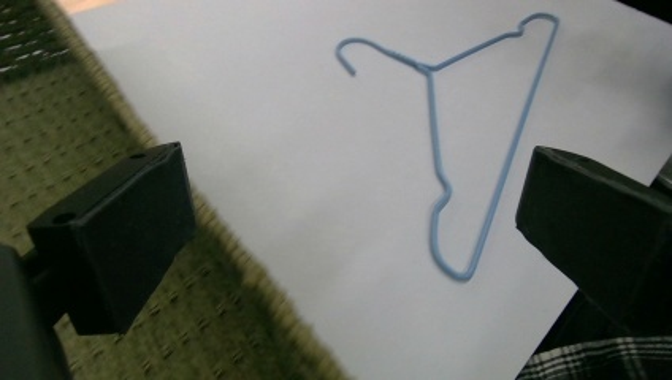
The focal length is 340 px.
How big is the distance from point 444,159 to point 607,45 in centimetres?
31.0

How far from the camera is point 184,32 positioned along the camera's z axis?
34.9cm

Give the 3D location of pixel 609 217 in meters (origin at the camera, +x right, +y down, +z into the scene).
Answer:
(0.053, 0.005, 0.065)

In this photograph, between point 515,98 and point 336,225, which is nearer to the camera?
point 336,225

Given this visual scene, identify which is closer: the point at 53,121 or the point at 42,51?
the point at 53,121

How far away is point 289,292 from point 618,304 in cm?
17.5

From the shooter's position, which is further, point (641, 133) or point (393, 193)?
point (641, 133)

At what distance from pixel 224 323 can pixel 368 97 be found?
0.745ft

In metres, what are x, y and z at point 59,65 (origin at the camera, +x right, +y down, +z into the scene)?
(-0.244, -0.110, 0.302)

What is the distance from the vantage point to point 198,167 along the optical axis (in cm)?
25.9

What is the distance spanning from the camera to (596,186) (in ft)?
0.222

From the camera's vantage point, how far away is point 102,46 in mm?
325

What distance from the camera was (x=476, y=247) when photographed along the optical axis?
24.4cm

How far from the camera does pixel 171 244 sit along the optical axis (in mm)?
80

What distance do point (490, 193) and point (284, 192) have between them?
16.3 centimetres

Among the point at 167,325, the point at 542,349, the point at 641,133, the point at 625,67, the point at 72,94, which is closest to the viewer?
the point at 167,325

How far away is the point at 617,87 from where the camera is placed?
368 mm

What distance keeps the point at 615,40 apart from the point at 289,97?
0.418 meters

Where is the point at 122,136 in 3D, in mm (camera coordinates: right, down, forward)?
(-165, -41, 266)

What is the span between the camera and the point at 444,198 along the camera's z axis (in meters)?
0.265

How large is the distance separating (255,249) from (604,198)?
195 millimetres

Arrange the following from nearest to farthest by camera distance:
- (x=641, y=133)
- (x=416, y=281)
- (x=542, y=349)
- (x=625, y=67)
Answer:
(x=416, y=281) → (x=542, y=349) → (x=641, y=133) → (x=625, y=67)

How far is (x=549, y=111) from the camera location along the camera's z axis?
13.23 inches
